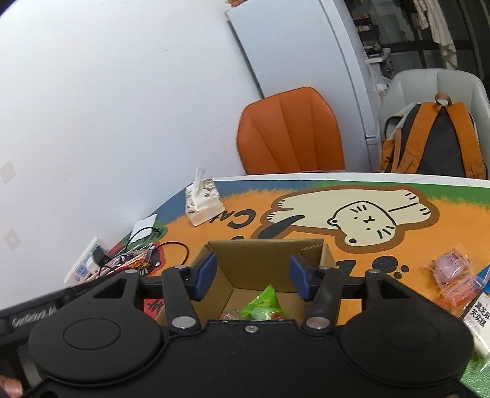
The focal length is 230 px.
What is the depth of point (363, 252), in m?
0.300
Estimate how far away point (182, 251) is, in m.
0.485
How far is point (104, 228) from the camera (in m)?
0.653
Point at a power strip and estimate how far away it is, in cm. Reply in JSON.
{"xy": [89, 266], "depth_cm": 50.2}
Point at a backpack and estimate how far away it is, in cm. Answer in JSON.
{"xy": [435, 141], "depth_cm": 49.6}
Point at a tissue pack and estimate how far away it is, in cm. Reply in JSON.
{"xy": [204, 202], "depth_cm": 53.9}
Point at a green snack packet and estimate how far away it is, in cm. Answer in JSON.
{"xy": [265, 306], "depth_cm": 24.1}
